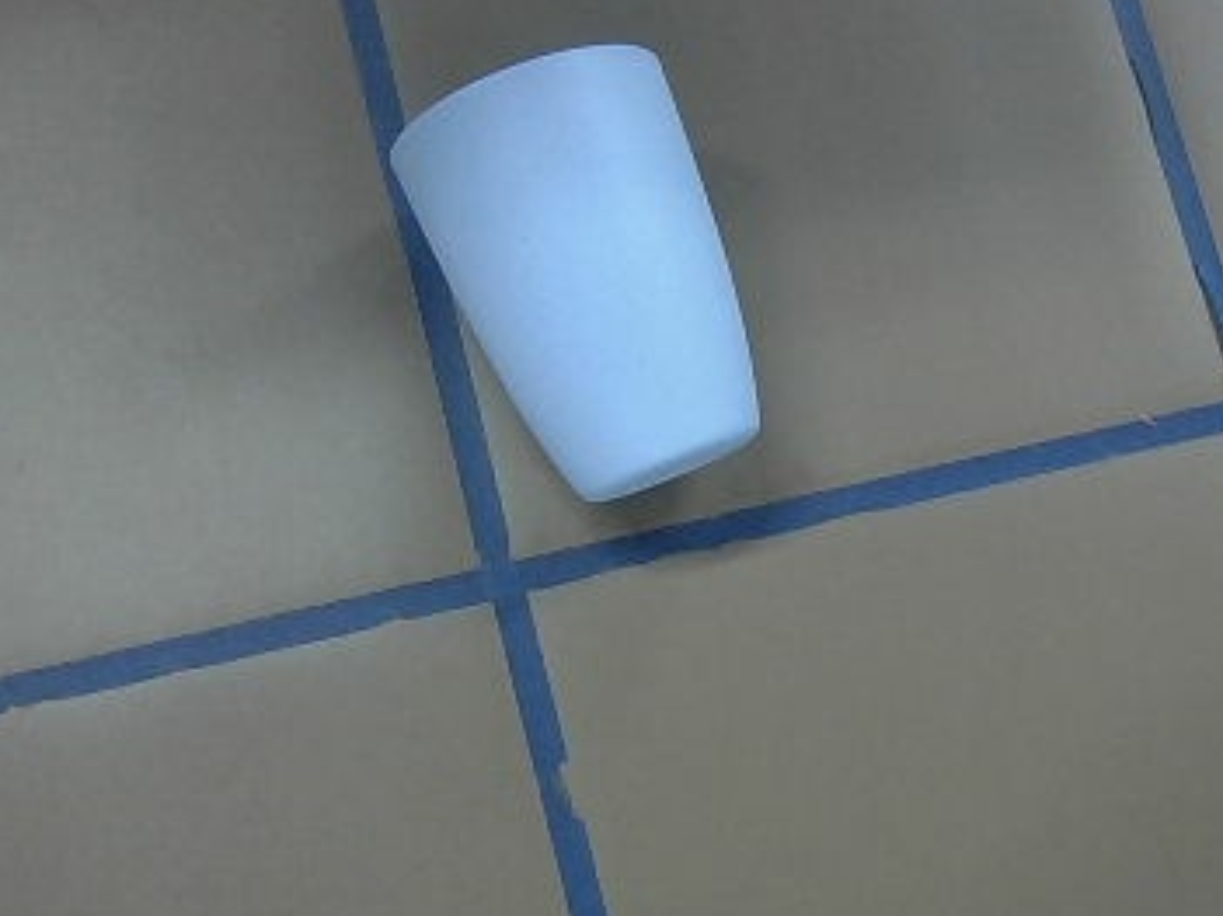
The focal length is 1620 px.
What's the span of the cup seen at x=555, y=193 along its longest direction, in centimeters? No need to be exact.
11
